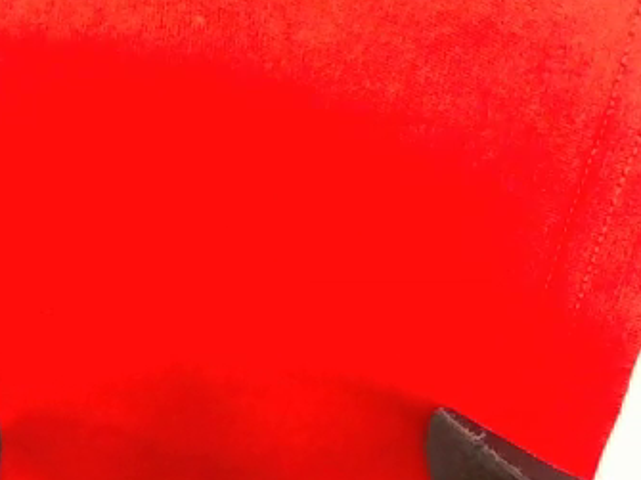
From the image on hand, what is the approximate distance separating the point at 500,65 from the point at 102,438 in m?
0.105

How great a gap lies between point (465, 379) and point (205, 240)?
2.28 inches

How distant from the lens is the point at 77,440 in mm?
145

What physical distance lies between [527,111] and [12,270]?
103 mm

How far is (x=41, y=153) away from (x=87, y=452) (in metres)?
0.060

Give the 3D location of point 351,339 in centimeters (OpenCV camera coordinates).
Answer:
(0.6, 2.0, 14.8)

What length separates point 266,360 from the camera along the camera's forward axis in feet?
0.483

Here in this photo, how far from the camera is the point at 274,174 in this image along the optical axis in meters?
0.146

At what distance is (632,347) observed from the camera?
153 millimetres

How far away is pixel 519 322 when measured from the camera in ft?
0.494

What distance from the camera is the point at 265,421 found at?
0.484 ft

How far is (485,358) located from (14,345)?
0.306ft

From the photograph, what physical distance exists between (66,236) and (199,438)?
4.8 cm

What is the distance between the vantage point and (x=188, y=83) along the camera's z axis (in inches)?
5.68

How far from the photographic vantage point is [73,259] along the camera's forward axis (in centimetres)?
14.4

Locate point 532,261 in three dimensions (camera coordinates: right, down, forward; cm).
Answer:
(4.0, 0.4, 15.0)

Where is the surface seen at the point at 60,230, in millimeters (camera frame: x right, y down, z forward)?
(-51, -2, 143)

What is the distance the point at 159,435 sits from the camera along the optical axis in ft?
0.479
